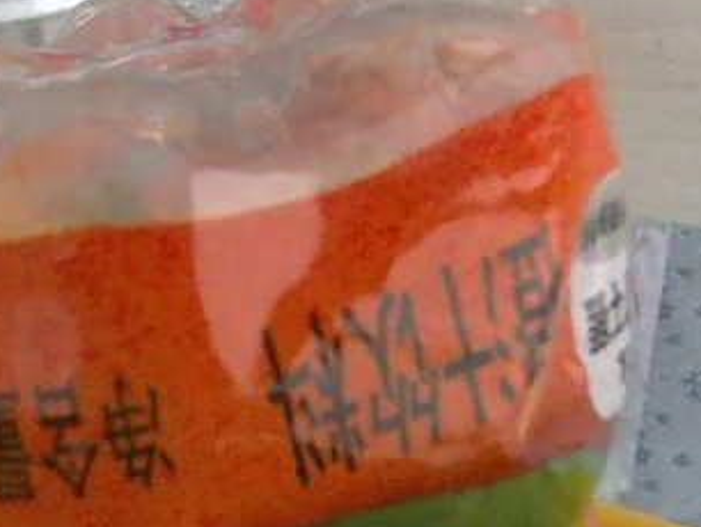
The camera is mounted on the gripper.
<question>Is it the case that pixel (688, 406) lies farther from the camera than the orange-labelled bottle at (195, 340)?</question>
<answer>Yes.</answer>
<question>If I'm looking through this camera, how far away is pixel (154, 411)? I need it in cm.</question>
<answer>Around 5.2 centimeters.</answer>
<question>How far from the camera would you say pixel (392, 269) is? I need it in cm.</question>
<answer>Around 5.5 centimeters.</answer>
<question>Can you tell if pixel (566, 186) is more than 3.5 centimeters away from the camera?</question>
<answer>Yes.</answer>
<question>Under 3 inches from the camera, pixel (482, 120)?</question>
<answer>Yes.</answer>
